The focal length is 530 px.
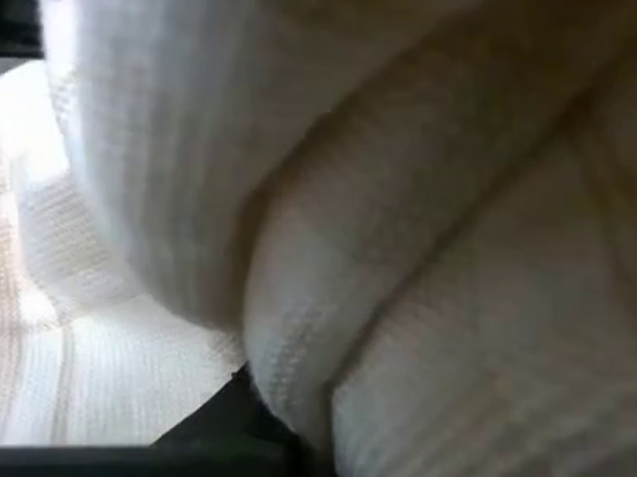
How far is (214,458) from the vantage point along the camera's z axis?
36 millimetres

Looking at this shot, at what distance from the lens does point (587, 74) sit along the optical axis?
0.053 meters

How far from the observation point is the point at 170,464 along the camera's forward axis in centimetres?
3.5

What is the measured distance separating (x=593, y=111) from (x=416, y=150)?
1.8cm

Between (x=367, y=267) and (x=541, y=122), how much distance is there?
24 mm

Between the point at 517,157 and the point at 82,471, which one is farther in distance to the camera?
the point at 517,157

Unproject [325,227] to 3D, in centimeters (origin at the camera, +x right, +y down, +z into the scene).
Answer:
(0.1, -0.1, 6.2)

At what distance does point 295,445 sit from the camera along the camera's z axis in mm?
62

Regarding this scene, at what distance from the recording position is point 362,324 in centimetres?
6.2

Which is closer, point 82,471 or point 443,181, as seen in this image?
point 82,471

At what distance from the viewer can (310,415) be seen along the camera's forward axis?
0.067m

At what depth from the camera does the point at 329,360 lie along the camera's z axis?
63 millimetres

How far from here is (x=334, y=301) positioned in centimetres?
6.2

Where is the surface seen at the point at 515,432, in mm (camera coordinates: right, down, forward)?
(19, 18, 49)

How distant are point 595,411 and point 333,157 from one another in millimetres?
37

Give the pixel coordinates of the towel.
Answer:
[463,249]
